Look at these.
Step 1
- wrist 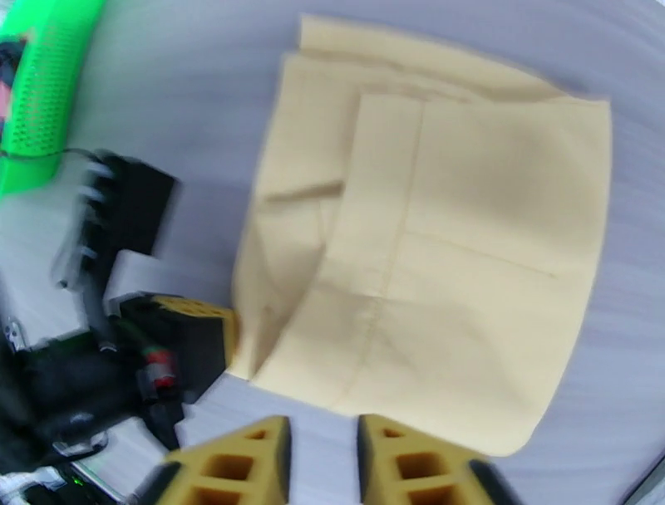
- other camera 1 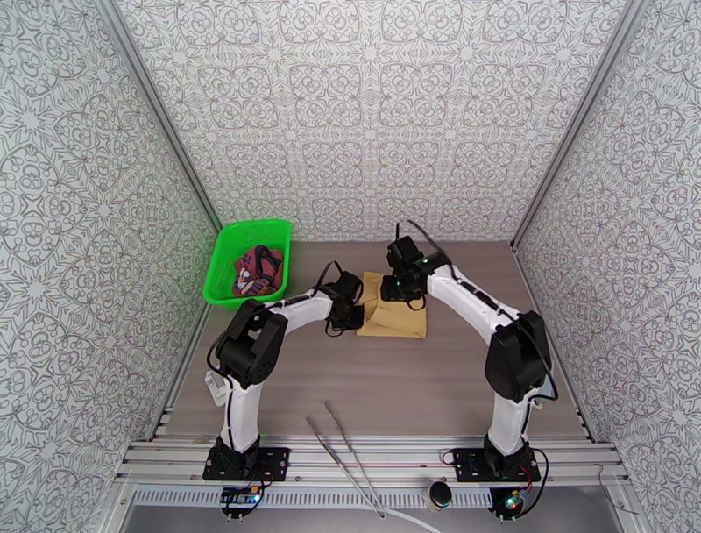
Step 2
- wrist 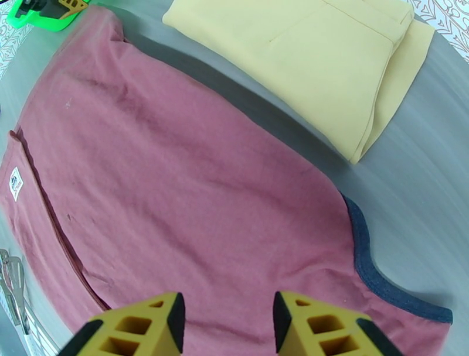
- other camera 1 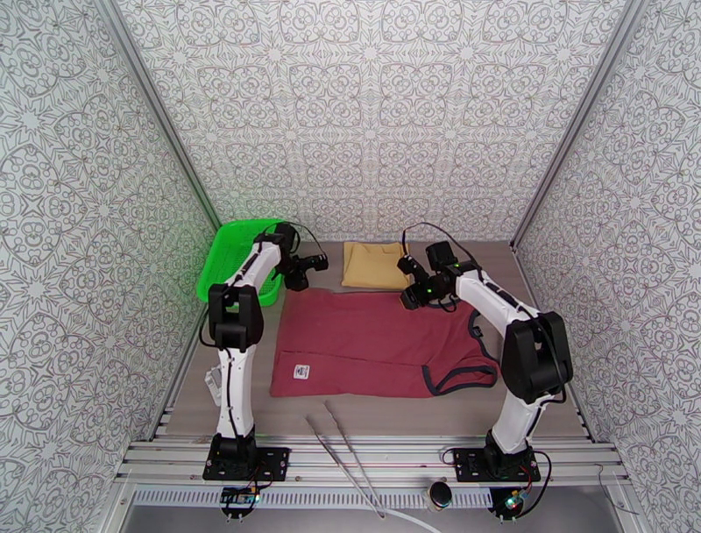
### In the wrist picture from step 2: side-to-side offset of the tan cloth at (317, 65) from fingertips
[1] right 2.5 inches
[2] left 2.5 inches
1

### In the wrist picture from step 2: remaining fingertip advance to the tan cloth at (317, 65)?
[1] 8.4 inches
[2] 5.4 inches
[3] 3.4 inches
2

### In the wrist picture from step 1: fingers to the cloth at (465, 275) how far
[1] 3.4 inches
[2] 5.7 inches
2

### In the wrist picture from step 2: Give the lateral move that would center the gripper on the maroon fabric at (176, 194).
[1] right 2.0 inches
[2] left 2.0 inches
2

